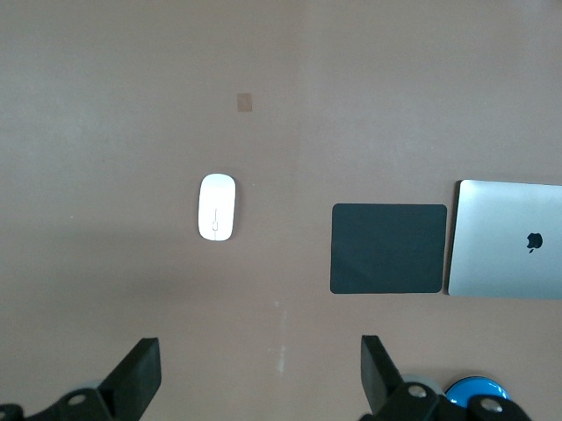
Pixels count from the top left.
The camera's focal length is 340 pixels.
The width across the mouse at (217, 195) works out to 2.3 inches.
The real-world length of the mouse at (217, 195) comes to approximately 4.5 inches.
